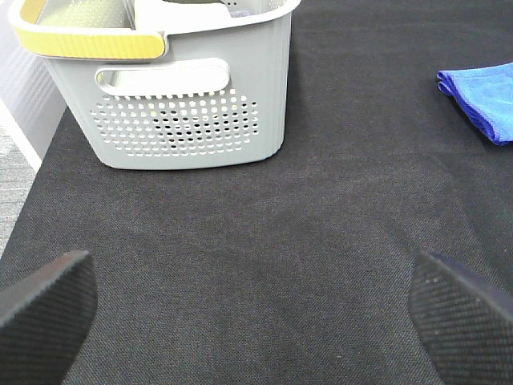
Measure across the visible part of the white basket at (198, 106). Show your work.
True size: about 22.2 cm
Edge pixels: (83, 129), (287, 67)
Size in pixels = sqrt((287 - 83)^2 + (129 - 67)^2) = 213 px
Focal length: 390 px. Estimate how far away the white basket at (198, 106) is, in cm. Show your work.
Depth = focal length * true size / size in pixels = 390 * 22.2 / 213 = 40.6 cm
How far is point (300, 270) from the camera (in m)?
0.382
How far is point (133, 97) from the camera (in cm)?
38.7
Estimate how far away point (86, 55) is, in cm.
33.9
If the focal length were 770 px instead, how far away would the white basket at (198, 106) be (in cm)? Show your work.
Depth = focal length * true size / size in pixels = 770 * 22.2 / 213 = 80.3 cm
